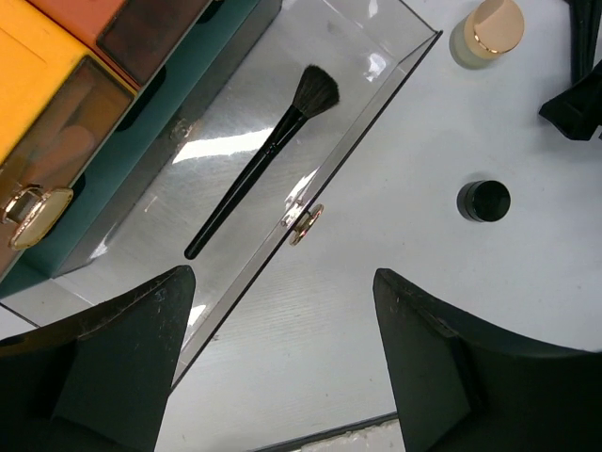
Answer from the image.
From which side of the photo should a sideways-moving cover start so that the black brush at x=316, y=96 stays visible longer than the gold-lidded jar at x=492, y=30, left or right?
Right.
Would a person facing the camera see the black brush at x=316, y=96 to the left of the gold-lidded jar at x=492, y=30?
No.
